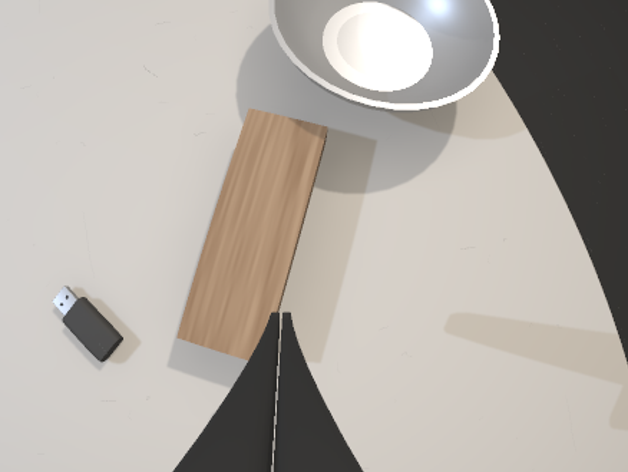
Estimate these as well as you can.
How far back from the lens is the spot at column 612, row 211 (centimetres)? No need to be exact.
116 centimetres
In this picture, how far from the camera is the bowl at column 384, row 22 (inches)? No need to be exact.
9 inches
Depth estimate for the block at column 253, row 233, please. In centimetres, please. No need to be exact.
19 centimetres
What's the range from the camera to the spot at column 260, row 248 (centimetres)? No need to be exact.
19 centimetres
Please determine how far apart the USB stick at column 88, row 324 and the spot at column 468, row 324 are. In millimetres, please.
194 millimetres
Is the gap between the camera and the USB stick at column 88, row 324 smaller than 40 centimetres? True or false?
true
